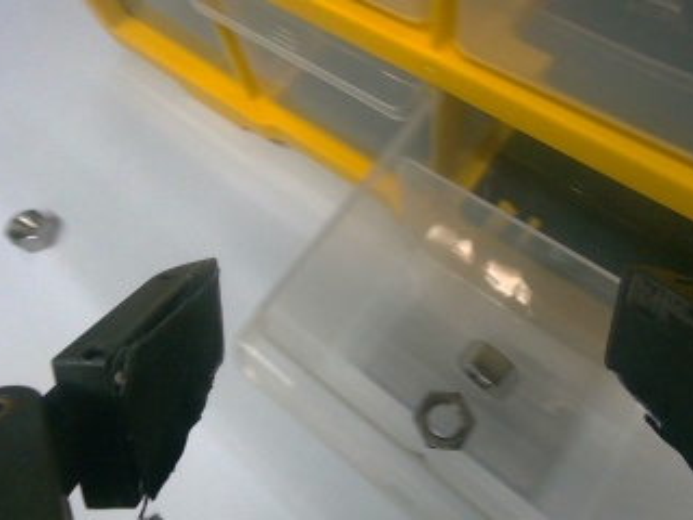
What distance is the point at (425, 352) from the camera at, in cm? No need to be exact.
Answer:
It's 22 cm away.
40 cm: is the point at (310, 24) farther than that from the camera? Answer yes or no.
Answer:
No.
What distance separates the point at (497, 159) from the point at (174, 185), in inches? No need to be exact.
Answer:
Straight line: 7 in.
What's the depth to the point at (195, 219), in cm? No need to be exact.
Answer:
Somewhere near 27 cm.
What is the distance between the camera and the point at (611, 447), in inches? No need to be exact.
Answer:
About 8 in.
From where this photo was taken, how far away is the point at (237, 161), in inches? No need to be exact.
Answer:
Approximately 11 in.
